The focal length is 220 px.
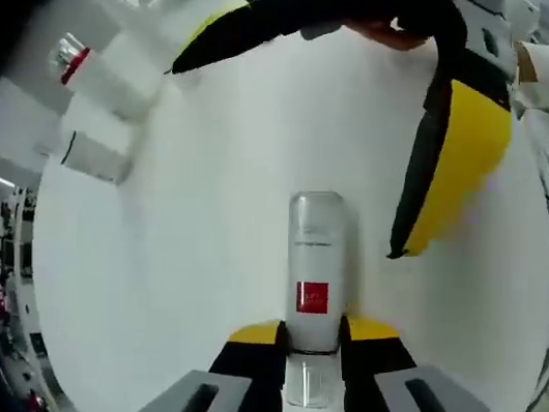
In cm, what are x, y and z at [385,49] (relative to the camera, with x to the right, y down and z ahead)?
(10.1, -15.9, 15.4)

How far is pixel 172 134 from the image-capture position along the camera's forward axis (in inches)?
7.74

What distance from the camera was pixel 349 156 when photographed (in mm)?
138

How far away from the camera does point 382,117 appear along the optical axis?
0.454 feet

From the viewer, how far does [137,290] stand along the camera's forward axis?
16.7cm

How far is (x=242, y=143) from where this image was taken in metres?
0.17

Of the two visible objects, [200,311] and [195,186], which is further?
[195,186]

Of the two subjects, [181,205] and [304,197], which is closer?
[304,197]

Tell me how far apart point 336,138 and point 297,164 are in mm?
33

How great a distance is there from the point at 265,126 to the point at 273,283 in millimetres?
115

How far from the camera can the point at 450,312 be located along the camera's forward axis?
0.09 metres

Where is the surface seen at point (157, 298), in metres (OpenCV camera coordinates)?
(-0.103, 0.076, 0.157)

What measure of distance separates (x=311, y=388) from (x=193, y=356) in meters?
0.10

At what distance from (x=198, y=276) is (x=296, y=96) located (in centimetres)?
15.9

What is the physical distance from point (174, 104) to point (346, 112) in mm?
185

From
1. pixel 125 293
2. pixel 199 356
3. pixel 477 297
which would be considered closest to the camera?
pixel 477 297

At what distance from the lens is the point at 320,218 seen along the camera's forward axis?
10.5cm

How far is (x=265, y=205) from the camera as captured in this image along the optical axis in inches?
5.79

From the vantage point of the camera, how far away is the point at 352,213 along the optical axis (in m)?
0.13

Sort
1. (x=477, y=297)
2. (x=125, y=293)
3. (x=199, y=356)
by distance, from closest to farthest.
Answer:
(x=477, y=297) < (x=199, y=356) < (x=125, y=293)

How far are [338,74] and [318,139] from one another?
2.83 inches

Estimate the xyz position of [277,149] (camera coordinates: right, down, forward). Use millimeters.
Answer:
(1, -41, 155)
